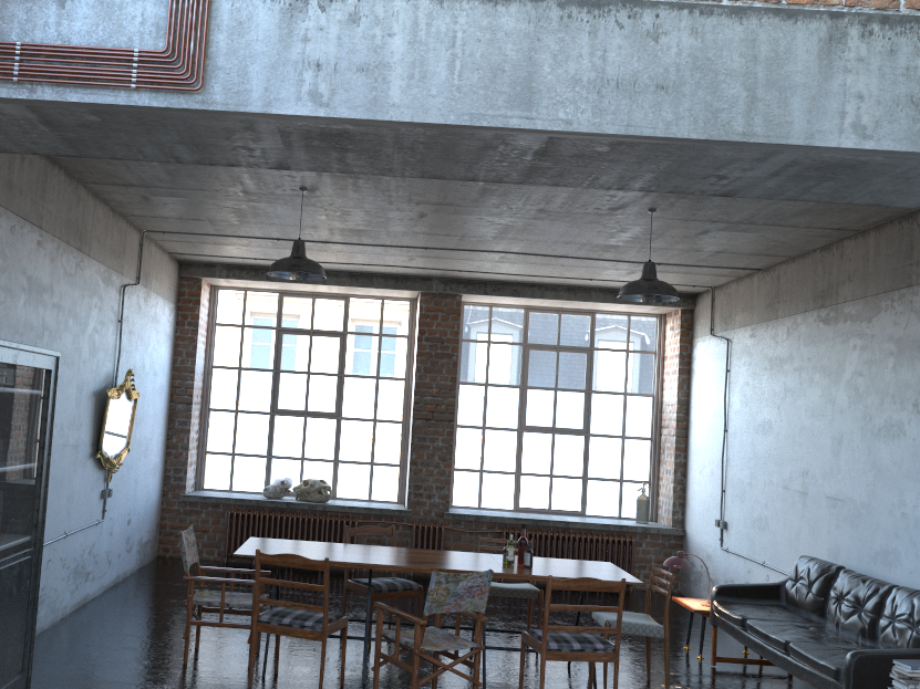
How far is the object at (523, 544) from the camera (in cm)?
794.7
